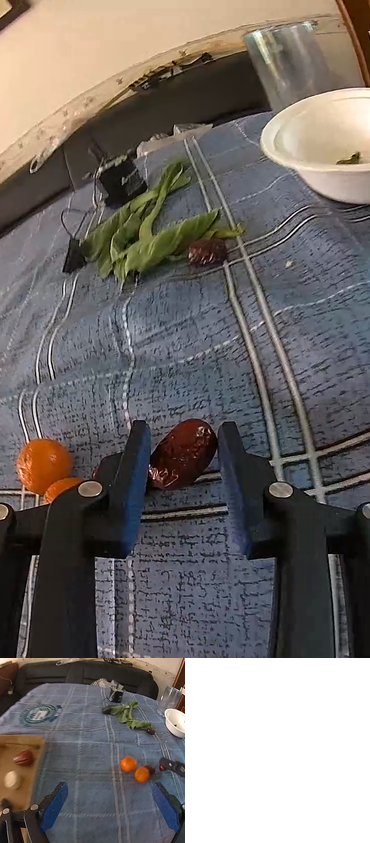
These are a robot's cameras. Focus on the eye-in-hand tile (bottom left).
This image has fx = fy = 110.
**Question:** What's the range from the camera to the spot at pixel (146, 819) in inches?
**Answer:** I'd estimate 6.3 in.

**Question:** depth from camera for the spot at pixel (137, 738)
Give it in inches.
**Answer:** Depth: 11.6 in.

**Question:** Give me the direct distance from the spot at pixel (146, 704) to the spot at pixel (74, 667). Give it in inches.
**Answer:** Roughly 38.7 in.

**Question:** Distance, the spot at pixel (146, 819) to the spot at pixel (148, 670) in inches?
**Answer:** About 62.0 in apart.

